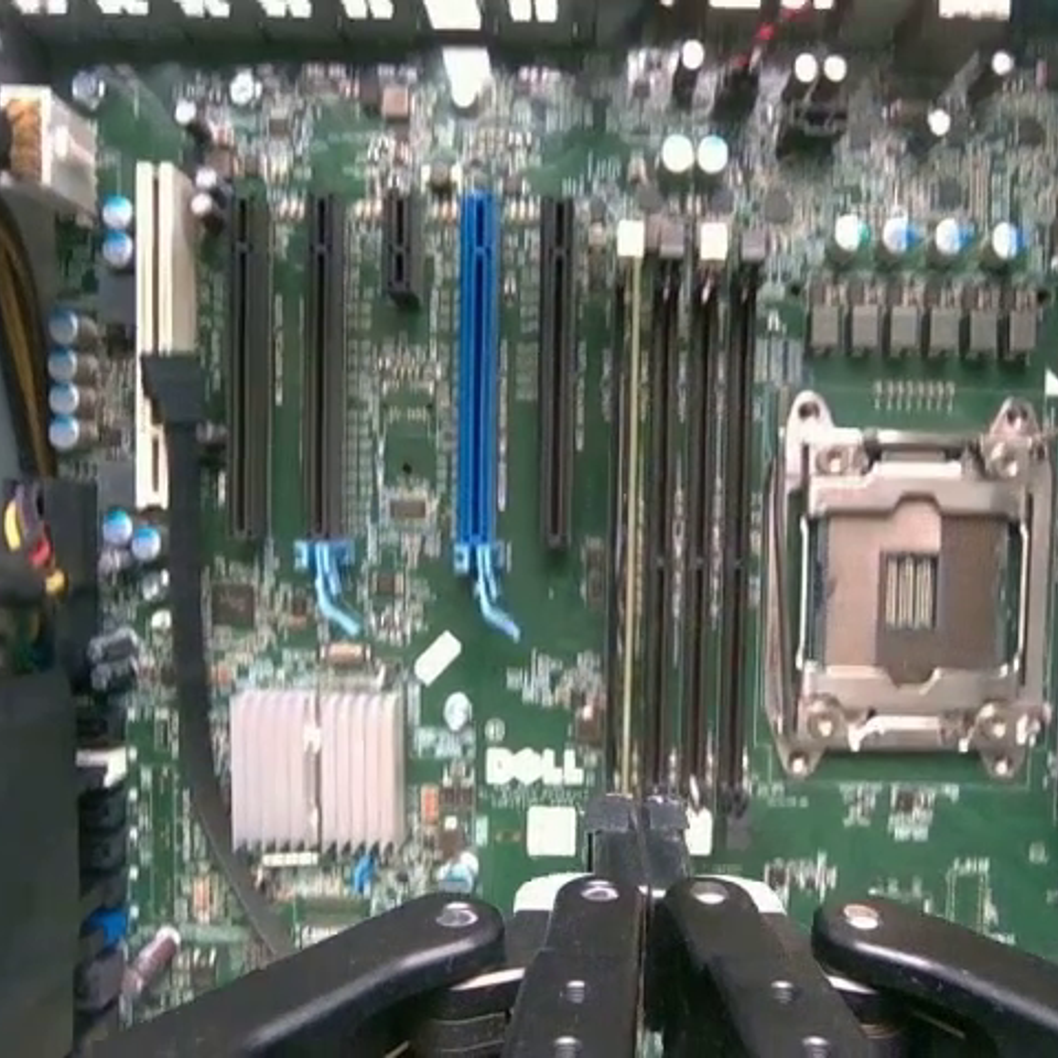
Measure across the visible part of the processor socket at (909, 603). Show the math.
Actual size ≈ 8.5 cm
Endpoints: (908, 749), (911, 432)
Size in the image = √((911 - 908)² + (749 - 432)²) = 317 px
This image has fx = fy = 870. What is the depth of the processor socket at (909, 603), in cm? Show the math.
Depth = focal length · actual size / size in the image = 870 · 8.5 / 317 = 23.3 cm
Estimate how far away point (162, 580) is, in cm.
23.4
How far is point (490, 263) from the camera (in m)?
0.22
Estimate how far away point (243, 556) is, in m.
0.24
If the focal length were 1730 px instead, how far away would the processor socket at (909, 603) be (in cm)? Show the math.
Depth = focal length · actual size / size in the image = 1730 · 8.5 / 317 = 46.4 cm
